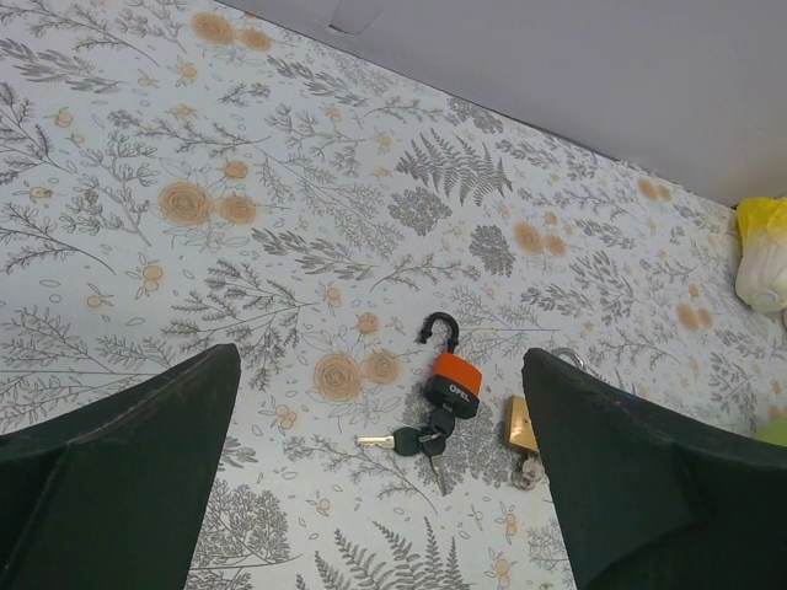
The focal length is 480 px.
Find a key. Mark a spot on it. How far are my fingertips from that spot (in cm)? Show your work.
Where the fingertips would meet: at (379, 357), depth ≈ 14.9 cm
Key: at (406, 439), depth ≈ 37.9 cm
Forward = object depth - fingertip depth = 37.9 - 14.9 = 23.0 cm
Right of the fingertips ≈ 1.9 cm
Down from the fingertips ≈ 9.2 cm
Straight-line distance = sqrt(forward^2 + right^2 + down^2) = sqrt(23.0^2 + 1.9^2 + 9.2^2) = 24.8 cm
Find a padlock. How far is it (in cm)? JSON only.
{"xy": [451, 387], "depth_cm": 39.3}
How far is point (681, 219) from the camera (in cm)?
71.4
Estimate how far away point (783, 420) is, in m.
0.55
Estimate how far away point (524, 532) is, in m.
0.40
